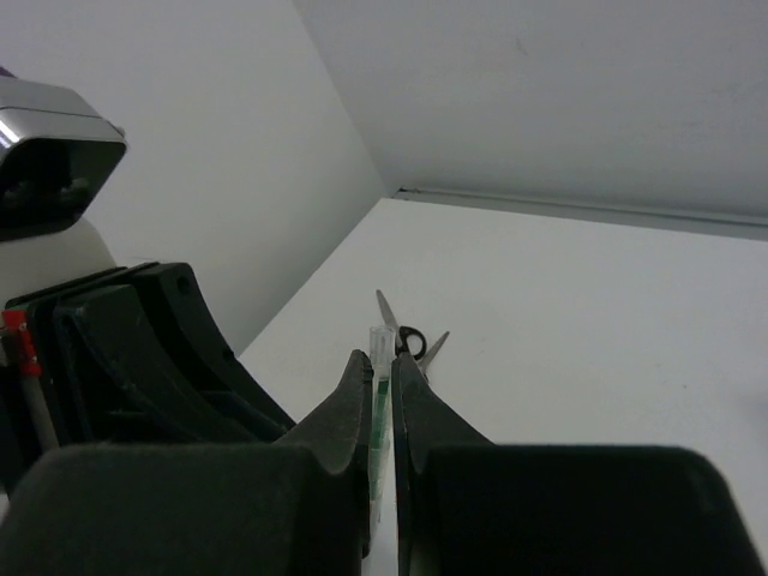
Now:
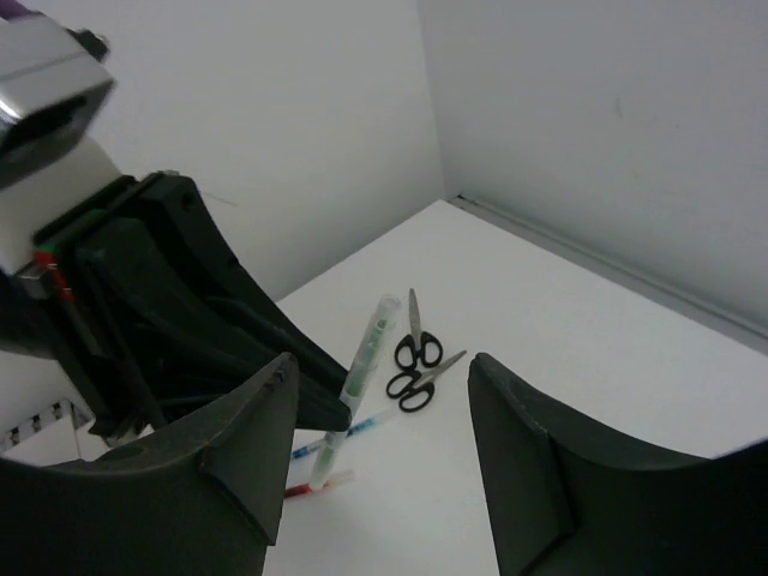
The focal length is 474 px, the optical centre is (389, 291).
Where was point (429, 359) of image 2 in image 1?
[413, 352]
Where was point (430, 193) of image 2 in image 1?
[371, 196]
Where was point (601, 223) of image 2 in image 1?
[544, 168]
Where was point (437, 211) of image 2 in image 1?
[385, 210]
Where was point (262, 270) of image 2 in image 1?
[225, 320]
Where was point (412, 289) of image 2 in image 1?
[378, 290]
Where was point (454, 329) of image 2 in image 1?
[430, 315]
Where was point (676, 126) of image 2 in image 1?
[580, 46]
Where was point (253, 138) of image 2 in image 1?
[174, 188]
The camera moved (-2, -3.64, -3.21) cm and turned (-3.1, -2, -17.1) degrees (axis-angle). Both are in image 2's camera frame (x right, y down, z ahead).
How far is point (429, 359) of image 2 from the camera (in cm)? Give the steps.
Match in image 1: (413, 352)
Lens distortion: small
With the camera's turn undone = (413, 352) rotated by (3.1, 2, 17.1) degrees = (414, 333)
Disparity in y = 333 − 359 = -26 px
Pixels from centre = 333 − 291 = 42 px
Depth = (focal length × move down − pixels from centre × move ahead) ÷ disparity = (474 × (-3.64) − 42 × (-3.21)) ÷ (-26) = (-1725.36 − (-134.82)) ÷ (-26) = -1590.54 ÷ (-26) = 61.2 cm
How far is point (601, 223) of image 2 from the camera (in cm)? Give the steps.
Match in image 1: (544, 168)
Lens distortion: small
With the camera's turn undone = (544, 168) rotated by (3.1, 2, 17.1) degrees = (599, 194)
Disparity in y = 194 − 223 = -29 px
Pixels from centre = 194 − 291 = -97 px
Depth = (focal length × move down − pixels from centre × move ahead) ÷ disparity = (474 × (-3.64) − (-97) × (-3.21)) ÷ (-29) = (-1725.36 − 311.37) ÷ (-29) = -2036.73 ÷ (-29) = 70.2 cm
